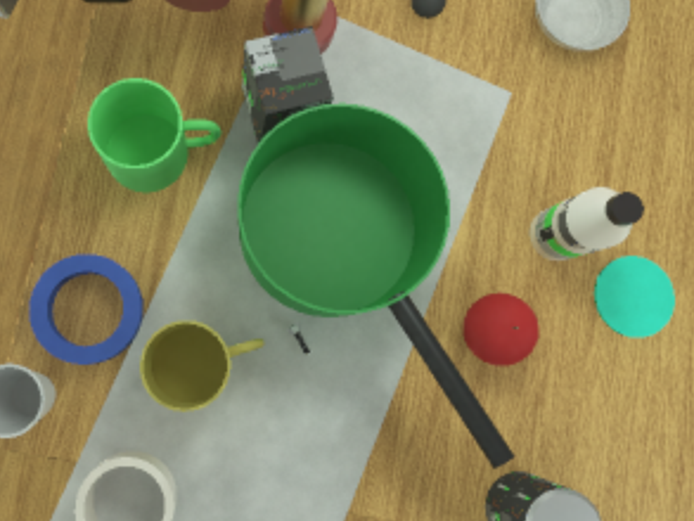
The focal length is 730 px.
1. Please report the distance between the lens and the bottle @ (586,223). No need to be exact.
0.72 m
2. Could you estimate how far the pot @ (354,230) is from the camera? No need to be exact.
0.79 m
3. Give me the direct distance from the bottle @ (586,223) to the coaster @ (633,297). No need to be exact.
0.16 m
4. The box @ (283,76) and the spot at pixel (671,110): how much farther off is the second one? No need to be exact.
0.20 m
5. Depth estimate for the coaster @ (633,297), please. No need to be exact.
0.84 m
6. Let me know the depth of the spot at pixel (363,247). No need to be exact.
0.79 m
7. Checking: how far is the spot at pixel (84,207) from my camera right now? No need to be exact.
0.76 m
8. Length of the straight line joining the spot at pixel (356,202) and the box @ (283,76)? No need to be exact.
0.17 m
